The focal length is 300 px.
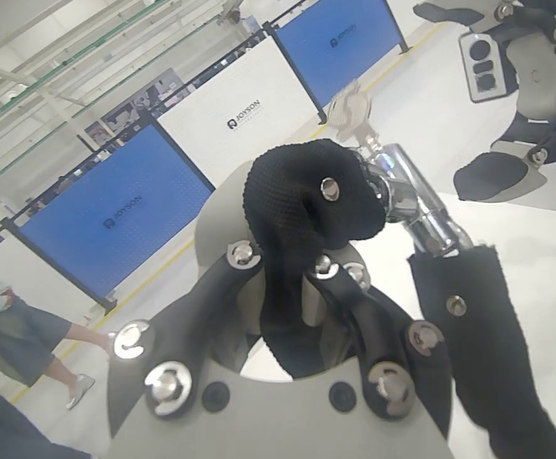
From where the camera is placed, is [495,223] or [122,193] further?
[122,193]

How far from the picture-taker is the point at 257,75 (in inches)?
112.14

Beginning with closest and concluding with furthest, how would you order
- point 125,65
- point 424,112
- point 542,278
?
1. point 542,278
2. point 424,112
3. point 125,65

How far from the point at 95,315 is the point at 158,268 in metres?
0.72

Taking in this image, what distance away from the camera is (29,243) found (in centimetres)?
255.5

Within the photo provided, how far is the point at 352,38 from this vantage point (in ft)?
10.07

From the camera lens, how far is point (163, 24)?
464.9 cm

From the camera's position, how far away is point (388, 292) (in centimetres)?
48.1

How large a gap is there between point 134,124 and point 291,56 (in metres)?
1.68

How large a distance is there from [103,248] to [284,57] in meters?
2.55

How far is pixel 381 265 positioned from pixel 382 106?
2554 mm

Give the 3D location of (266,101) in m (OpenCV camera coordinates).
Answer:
(-0.125, -1.307, 2.962)

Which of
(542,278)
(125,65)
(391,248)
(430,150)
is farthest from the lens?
(125,65)

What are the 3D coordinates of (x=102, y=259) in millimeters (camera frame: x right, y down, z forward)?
(-1618, 282, 2829)

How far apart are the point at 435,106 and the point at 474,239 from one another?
203.0 centimetres

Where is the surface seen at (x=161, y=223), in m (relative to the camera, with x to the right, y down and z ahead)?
(-1.120, -0.058, 2.931)

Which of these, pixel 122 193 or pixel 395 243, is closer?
pixel 395 243

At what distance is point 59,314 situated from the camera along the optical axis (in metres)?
2.82

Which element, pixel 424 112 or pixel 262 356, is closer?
pixel 262 356

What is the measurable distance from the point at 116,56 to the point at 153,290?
4051 mm

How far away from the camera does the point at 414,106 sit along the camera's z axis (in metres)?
2.25

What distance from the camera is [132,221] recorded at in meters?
2.83

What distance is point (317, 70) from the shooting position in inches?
120.15
